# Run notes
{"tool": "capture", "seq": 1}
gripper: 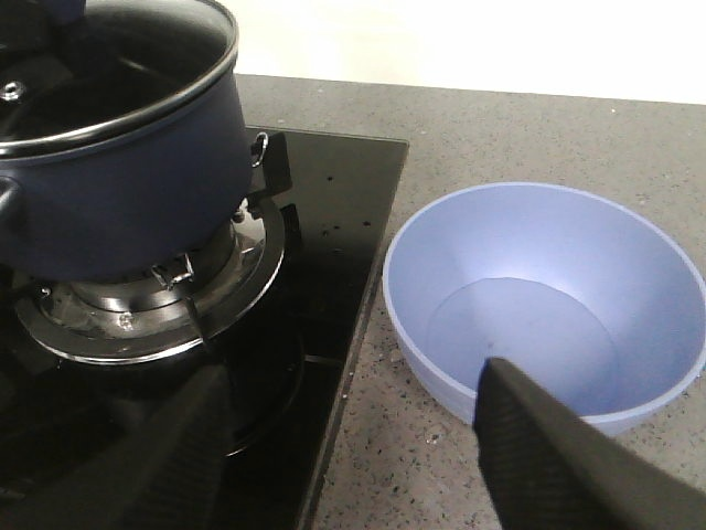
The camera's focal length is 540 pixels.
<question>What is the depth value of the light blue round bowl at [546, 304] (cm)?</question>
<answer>33</answer>
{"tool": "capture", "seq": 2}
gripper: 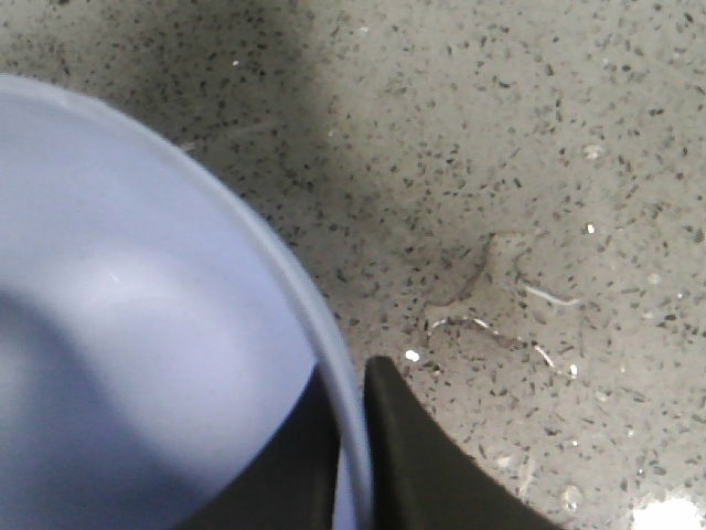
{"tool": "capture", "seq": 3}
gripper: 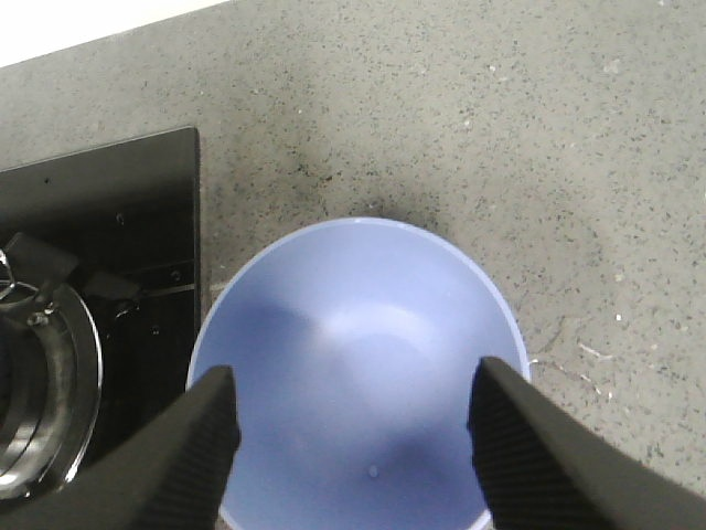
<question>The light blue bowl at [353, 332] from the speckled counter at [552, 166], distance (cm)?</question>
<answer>15</answer>
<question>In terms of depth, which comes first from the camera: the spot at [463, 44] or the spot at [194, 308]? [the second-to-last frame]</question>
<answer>spot at [194, 308]</answer>
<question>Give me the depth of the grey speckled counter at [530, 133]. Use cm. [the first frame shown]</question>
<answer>47</answer>
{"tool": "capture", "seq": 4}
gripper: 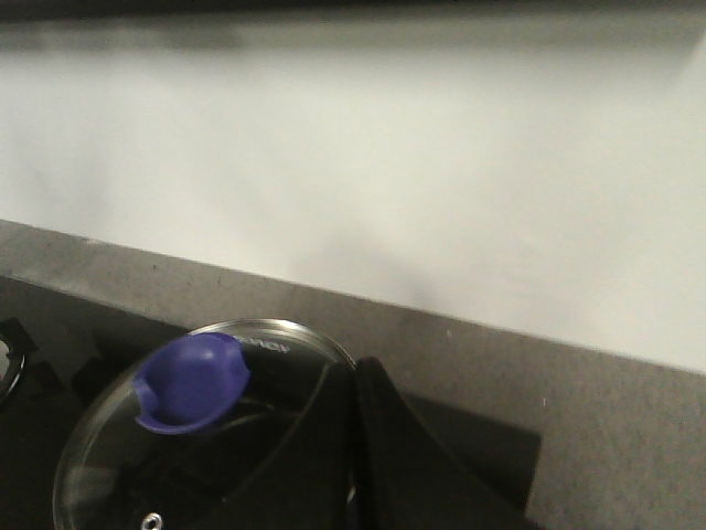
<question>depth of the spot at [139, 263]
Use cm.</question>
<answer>71</answer>
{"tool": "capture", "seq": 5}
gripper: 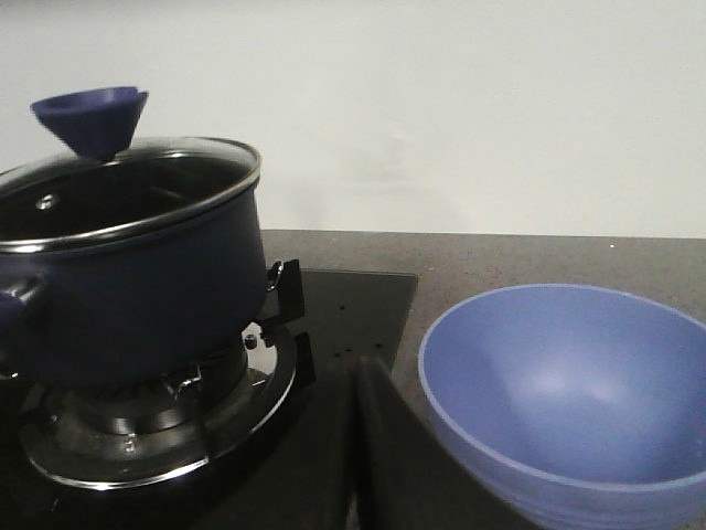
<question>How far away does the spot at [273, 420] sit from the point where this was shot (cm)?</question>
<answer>34</answer>
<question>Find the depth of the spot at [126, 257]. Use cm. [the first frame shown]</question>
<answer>27</answer>
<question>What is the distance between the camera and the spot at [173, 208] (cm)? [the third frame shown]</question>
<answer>36</answer>
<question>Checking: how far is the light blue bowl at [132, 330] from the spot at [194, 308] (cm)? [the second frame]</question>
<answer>2</answer>
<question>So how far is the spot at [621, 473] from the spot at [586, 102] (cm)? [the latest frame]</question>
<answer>35</answer>
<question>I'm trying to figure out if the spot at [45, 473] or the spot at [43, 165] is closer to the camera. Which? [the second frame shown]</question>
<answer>spot at [43, 165]</answer>
